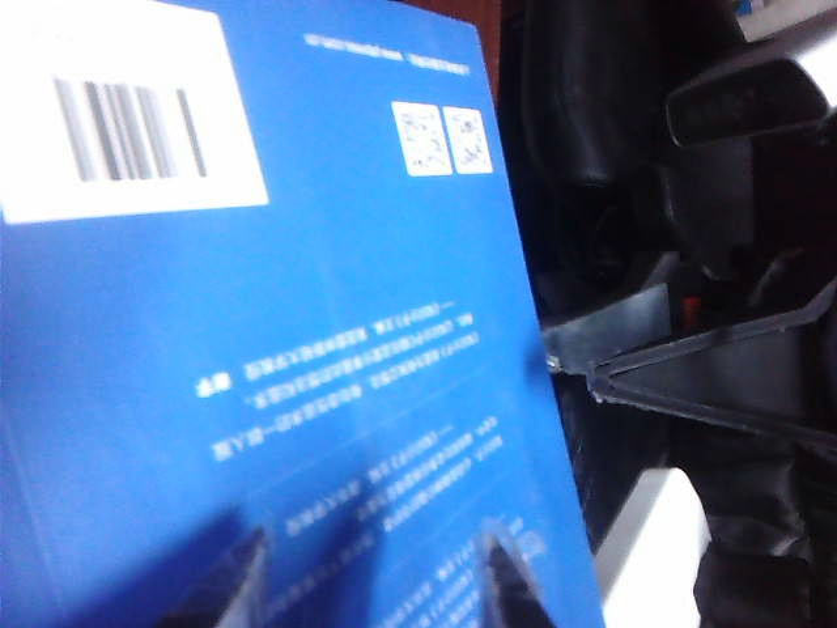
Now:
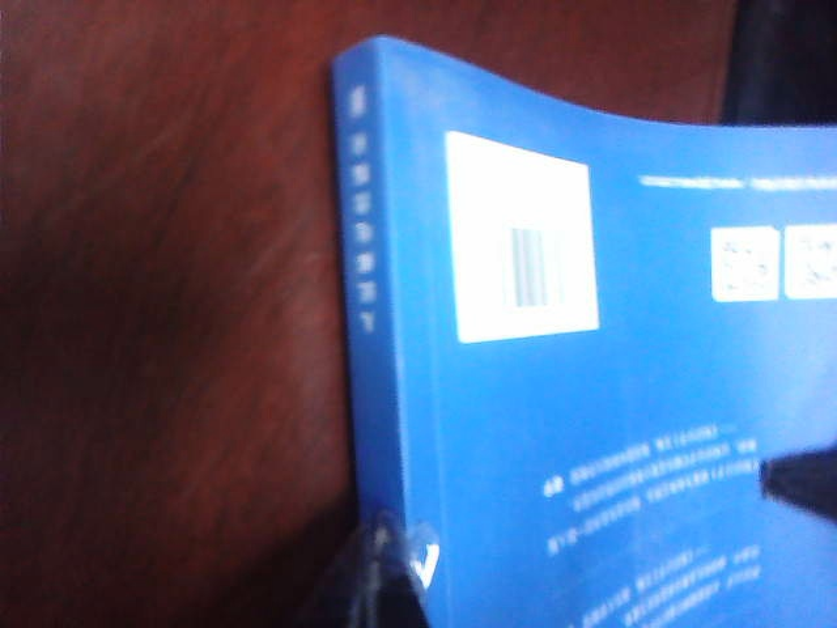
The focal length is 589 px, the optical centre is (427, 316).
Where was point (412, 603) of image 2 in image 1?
on the gripper
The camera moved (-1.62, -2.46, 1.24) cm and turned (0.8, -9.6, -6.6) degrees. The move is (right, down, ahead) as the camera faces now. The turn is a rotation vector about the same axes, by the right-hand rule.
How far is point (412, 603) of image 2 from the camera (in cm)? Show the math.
Match in image 1: it moves with the camera, so can't triangulate
Depth: about 9.2 cm
